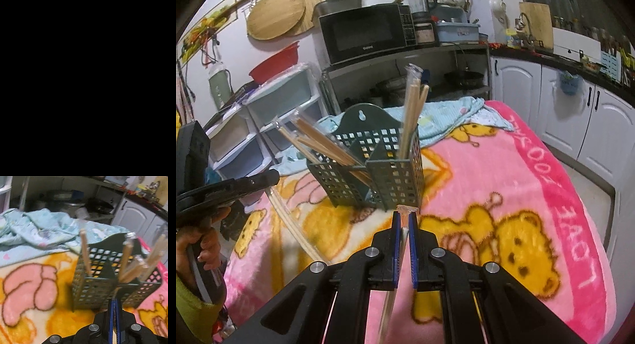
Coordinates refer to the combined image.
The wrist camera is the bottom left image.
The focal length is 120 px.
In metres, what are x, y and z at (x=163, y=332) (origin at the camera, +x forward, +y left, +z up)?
(0.240, -0.203, -0.195)

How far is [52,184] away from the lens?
3.081 ft

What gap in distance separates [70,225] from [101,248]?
0.220 m

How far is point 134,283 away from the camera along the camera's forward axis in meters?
0.222

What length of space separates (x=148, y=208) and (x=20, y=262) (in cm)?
135.7

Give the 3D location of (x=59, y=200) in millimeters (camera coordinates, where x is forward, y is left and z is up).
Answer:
(834, 196, 439)

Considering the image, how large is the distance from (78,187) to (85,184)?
120 mm

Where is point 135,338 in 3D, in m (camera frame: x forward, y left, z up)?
(0.060, -0.029, -0.048)

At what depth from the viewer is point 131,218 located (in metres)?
1.350

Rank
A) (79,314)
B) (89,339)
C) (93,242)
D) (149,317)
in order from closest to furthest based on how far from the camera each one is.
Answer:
(89,339), (79,314), (149,317), (93,242)

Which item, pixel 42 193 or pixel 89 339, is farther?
pixel 42 193

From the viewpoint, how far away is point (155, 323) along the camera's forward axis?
262mm

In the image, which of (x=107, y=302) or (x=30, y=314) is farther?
(x=107, y=302)

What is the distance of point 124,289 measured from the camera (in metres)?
0.228

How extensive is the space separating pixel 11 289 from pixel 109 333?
0.254 m

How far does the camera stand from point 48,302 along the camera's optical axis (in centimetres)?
24.9

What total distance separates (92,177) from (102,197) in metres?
0.699

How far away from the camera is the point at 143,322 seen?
260 mm

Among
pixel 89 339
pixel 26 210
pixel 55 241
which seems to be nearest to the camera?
pixel 89 339

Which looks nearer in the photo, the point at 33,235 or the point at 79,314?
the point at 79,314

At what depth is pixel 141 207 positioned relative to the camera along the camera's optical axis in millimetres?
1214

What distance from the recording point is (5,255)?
1.007 ft

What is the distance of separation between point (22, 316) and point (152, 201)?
1.860 meters
